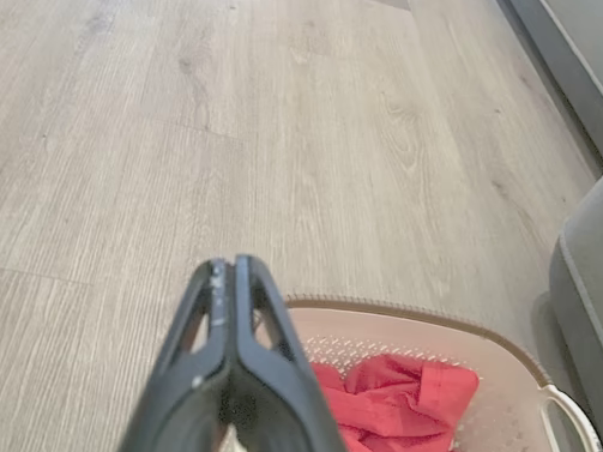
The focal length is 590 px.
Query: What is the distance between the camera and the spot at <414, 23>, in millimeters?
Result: 1343 mm
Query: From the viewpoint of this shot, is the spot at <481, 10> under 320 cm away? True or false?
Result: true
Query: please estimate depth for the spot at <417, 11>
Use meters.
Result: 1.397 m
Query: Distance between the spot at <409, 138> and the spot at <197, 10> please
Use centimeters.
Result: 47.1 cm
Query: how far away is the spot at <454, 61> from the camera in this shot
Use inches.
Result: 50.0 in
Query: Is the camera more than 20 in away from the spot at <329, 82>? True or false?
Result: true
